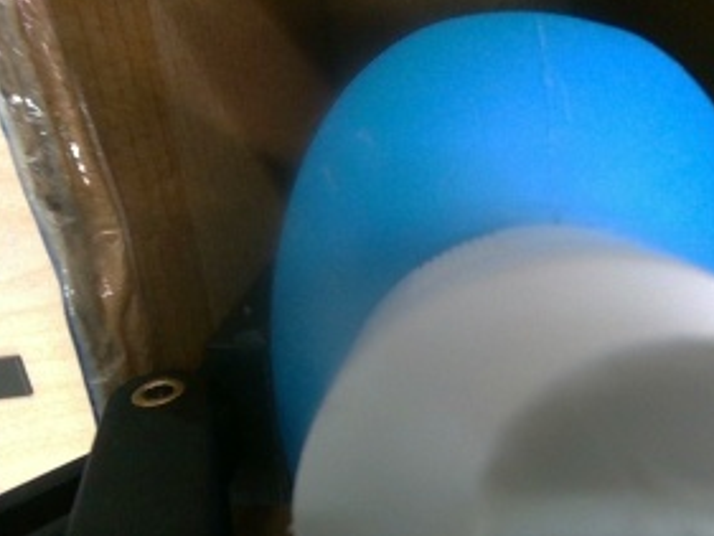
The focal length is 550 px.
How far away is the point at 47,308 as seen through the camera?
0.905ft

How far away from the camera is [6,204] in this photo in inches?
10.38

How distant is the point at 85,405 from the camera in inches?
11.35

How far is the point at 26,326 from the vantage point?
0.281 meters

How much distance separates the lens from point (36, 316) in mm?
278

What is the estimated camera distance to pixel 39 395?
0.956ft

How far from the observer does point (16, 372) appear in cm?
28.9

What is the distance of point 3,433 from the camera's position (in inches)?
11.89

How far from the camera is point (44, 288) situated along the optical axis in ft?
0.893
